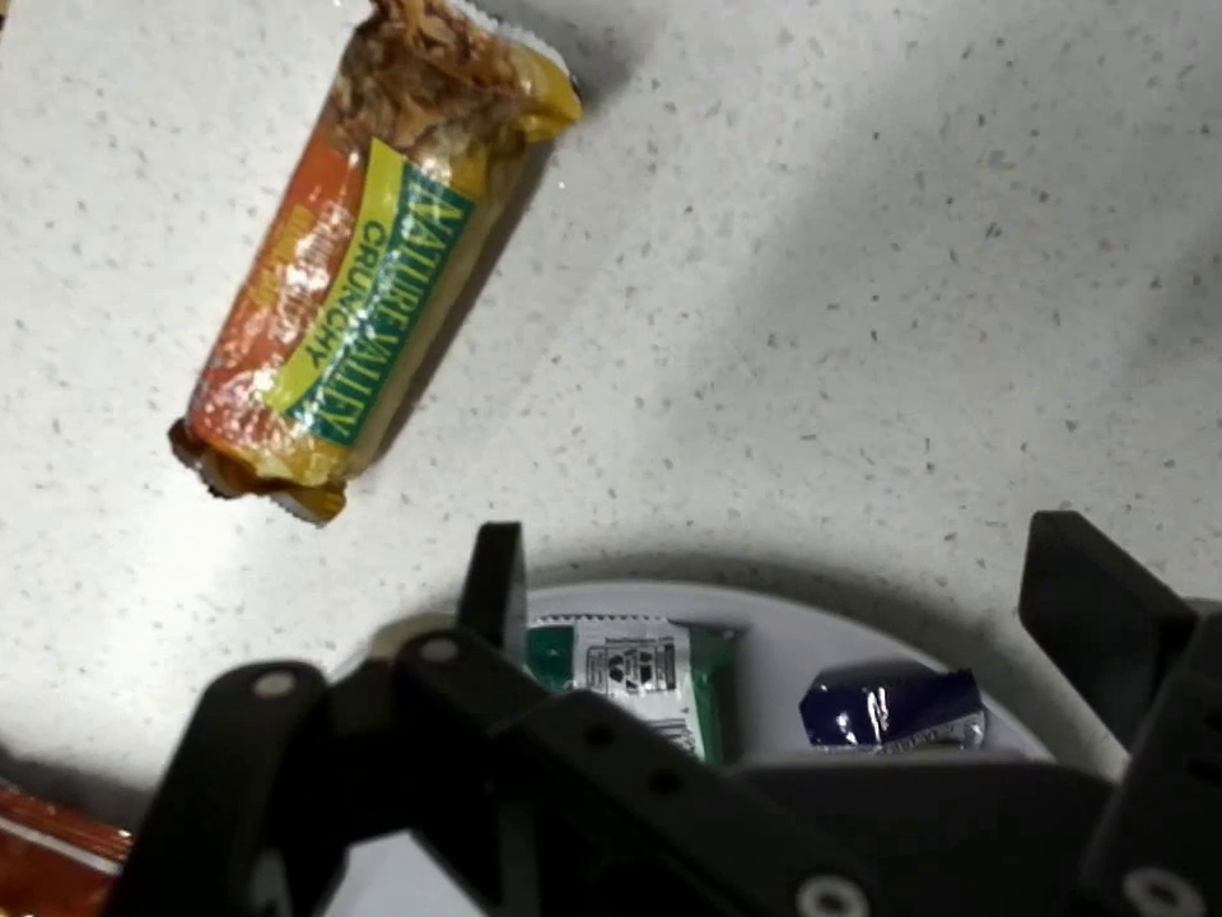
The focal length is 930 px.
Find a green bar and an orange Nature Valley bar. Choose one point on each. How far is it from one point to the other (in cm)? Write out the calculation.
Green bar: at (648, 661), depth ≈ 24.7 cm
Orange Nature Valley bar: at (351, 280), depth ≈ 20.2 cm
Offset across the image ≈ 11.4 cm
Depth offset = 24.7 − 20.2 = 4.5 cm
Total distance = √(offset across the image² + depth offset²) = √(11.4² + 4.5²) = 12.3 cm
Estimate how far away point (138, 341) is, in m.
0.239
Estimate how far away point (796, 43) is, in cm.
20.0
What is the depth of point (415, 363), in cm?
21.9
